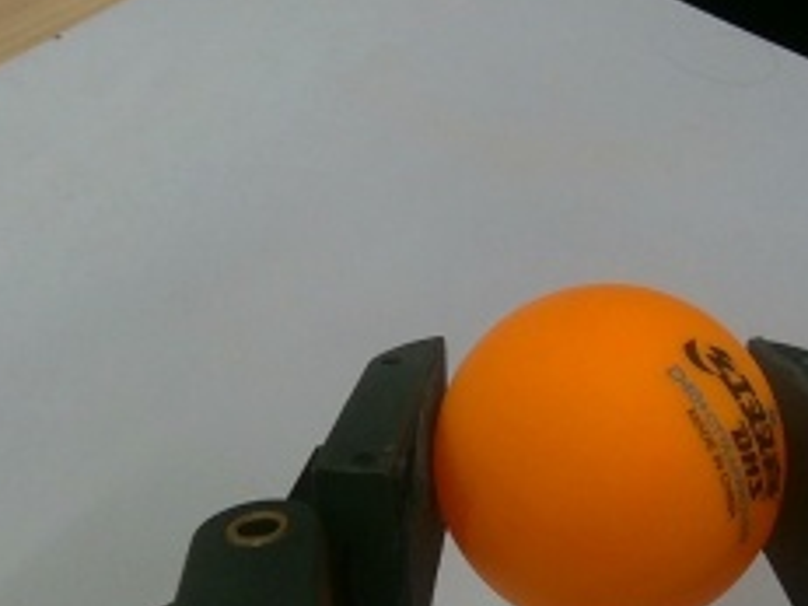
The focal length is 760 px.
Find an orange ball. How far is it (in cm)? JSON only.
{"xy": [606, 429], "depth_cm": 8.1}
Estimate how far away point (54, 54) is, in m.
0.268
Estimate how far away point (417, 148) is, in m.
0.270
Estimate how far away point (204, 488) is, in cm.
19.1
